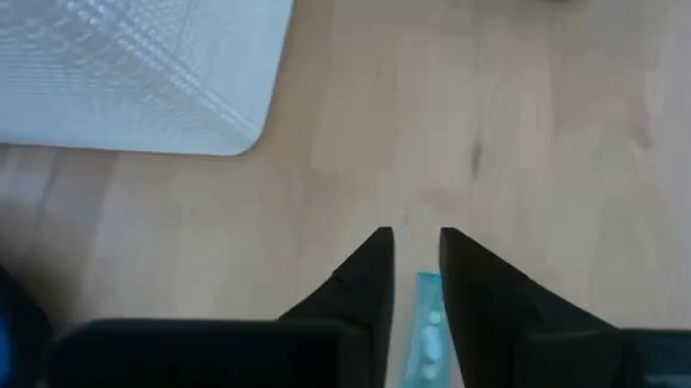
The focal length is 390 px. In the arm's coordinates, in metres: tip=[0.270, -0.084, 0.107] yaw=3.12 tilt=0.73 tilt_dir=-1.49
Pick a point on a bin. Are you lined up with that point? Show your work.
Bin: at (121, 65)
Where the gripper would land if lowered vertically: (415, 284)
Error right in the image ≈ -0.108 m
Error up in the image ≈ 0.071 m
Image right, in the arm's axes = (cos(yaw), sin(yaw)) = (cos(3.12), sin(3.12)) = (-1.000, 0.022)
Image up, in the arm's axes = (-sin(yaw), cos(yaw)) = (-0.022, -1.000)
Move = error right × image right + error up × image up = -0.108 × (-1.000, 0.022) + 0.071 × (-0.022, -1.000) = (0.106, -0.073) m
Goal = tip + move = (0.270, -0.084) + (0.106, -0.073) = (0.376, -0.157) m
Distance to move = √(0.106² + (-0.073)²) = 0.129 m
Lined up (within 0.02 m)? 0.129 ≥ 0.02, so no
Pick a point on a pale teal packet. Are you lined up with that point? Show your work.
Pale teal packet: at (427, 324)
Where the gripper would land if lowered vertically: (415, 284)
Error right in the image ≈ 0.005 m
Error up in the image ≈ -0.021 m
Image right, in the arm's axes = (cos(yaw), sin(yaw)) = (cos(3.12), sin(3.12)) = (-1.000, 0.022)
Image up, in the arm's axes = (-sin(yaw), cos(yaw)) = (-0.022, -1.000)
Move = error right × image right + error up × image up = 0.005 × (-1.000, 0.022) + (-0.021) × (-0.022, -1.000) = (-0.005, 0.021) m
Goal = tip + move = (0.270, -0.084) + (-0.005, 0.021) = (0.265, -0.063) m
Distance to move = √((-0.005)² + 0.021²) = 0.022 m
Lined up (within 0.02 m)? 0.022 ≥ 0.02, so no
